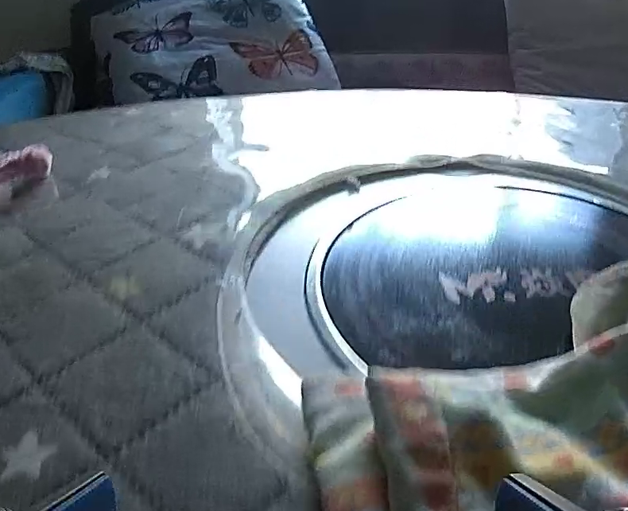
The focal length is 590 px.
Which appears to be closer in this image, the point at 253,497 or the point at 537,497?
the point at 537,497

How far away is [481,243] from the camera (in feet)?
1.030

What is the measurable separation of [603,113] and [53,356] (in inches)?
21.35

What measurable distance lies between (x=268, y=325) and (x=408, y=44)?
172.3cm

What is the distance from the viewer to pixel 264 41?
5.137 feet

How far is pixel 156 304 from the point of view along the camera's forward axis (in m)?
0.265

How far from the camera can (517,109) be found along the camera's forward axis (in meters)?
0.533

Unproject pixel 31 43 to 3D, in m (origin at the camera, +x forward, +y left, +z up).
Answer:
(1.838, 0.990, 0.784)

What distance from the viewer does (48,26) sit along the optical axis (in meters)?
1.819

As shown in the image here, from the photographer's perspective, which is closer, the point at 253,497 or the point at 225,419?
the point at 253,497

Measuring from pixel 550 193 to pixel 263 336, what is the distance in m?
0.231

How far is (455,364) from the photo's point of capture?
231 mm

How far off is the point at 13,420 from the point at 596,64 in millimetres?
1932

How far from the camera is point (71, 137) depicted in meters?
0.501

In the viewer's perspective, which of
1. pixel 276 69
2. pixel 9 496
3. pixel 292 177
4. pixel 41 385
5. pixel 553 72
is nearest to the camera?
pixel 9 496

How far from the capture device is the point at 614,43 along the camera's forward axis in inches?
65.64

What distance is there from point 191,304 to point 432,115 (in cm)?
32.5

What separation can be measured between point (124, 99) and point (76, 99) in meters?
0.246

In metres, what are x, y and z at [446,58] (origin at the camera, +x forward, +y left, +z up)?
(1.802, -0.422, 0.643)

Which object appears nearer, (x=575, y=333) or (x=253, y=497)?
(x=253, y=497)

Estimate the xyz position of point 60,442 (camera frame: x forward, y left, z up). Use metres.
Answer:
(0.191, 0.092, -0.065)

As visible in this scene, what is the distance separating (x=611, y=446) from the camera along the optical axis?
0.166m

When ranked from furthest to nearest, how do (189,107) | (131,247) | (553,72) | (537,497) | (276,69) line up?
1. (553,72)
2. (276,69)
3. (189,107)
4. (131,247)
5. (537,497)
